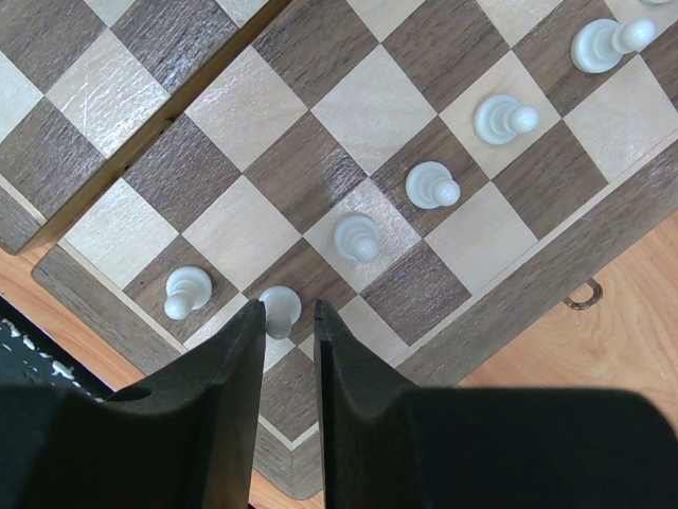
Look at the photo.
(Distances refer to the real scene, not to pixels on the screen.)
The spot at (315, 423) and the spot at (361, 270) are 0.066 m apart.
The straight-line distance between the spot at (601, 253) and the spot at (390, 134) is 0.090 m.
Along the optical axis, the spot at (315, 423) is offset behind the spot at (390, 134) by 0.028 m.
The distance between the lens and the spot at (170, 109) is 0.147 m.
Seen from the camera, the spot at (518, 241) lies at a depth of 0.168 m.
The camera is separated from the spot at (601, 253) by 0.172 m.
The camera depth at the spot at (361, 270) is 0.165 m.
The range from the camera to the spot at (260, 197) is 0.154 m.
